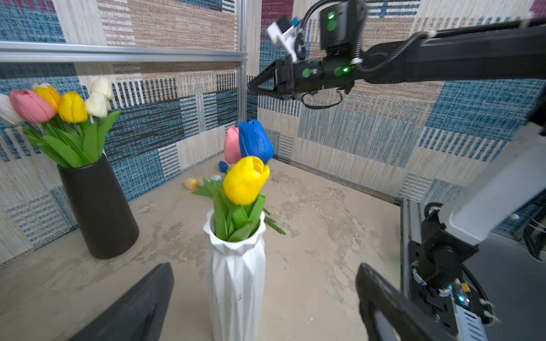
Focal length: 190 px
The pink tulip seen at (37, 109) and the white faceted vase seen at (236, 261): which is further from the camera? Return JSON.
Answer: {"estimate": "pink tulip"}
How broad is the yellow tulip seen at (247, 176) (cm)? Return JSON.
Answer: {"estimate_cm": 3.2}
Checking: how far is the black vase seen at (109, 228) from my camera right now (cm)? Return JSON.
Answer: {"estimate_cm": 39.9}
